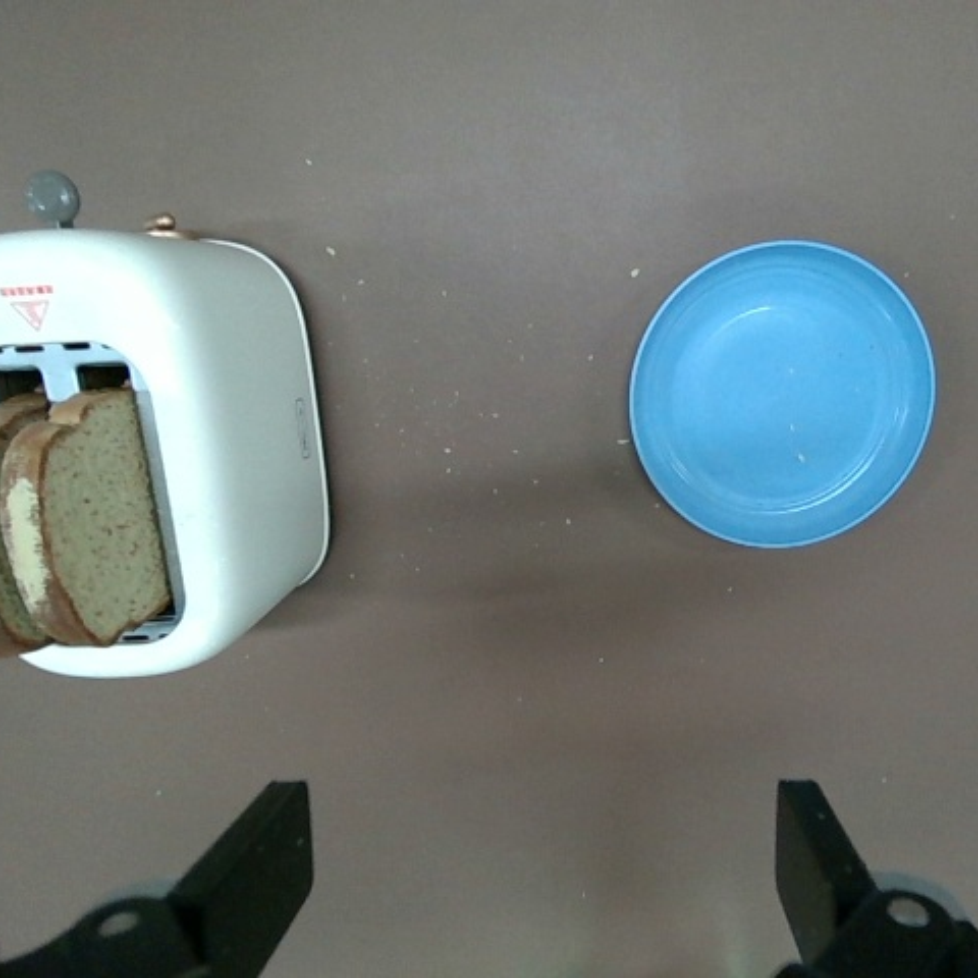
### If the robot shifts sideways to the camera's left, does it go toward or away from the toaster?
[a] away from
[b] toward
[b]

### If someone wants the gripper to back off from the toaster, which way, right or left, should they move it in the camera's view?
[a] right
[b] left
[a]

### Which way should the camera turn, right or left, for the blue plate at (783, 375) to leave the frame before whatever is at the centre of the current view does?
[a] right
[b] left
[b]

